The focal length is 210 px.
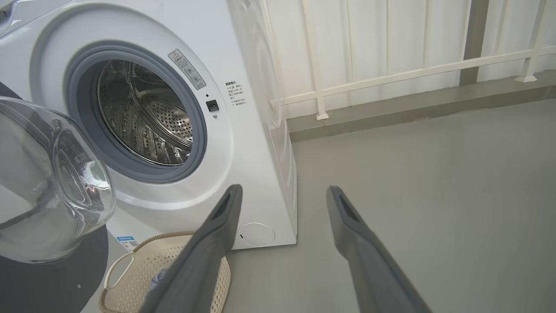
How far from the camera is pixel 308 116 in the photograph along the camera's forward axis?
1.306 m

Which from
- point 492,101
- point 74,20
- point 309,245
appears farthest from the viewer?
point 492,101

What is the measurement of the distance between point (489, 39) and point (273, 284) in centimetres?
148.7

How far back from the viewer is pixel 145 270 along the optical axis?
23.21 inches

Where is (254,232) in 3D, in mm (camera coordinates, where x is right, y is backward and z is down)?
(-63, -592, 218)

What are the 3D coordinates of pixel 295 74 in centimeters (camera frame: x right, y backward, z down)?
(10.0, -119.0, -43.8)

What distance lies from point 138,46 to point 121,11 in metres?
0.058

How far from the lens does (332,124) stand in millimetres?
1168

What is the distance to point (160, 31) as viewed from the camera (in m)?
0.373

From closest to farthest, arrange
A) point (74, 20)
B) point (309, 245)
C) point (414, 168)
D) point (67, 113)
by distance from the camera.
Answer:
point (74, 20) → point (67, 113) → point (309, 245) → point (414, 168)

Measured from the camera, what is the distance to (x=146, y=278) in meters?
0.583

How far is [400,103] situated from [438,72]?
0.230 metres

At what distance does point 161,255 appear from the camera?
2.053 ft

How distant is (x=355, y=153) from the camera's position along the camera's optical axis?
979 millimetres

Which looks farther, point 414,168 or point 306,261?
point 414,168

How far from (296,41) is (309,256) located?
1.008 m

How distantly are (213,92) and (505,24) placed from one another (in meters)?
1.431

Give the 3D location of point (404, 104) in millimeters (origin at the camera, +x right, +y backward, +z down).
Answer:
(705, -1186, -277)

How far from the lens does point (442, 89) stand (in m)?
1.235

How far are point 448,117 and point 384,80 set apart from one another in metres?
0.365

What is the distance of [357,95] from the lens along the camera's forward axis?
1.310 m

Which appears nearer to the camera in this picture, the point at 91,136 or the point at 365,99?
the point at 91,136

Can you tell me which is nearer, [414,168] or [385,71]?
[414,168]
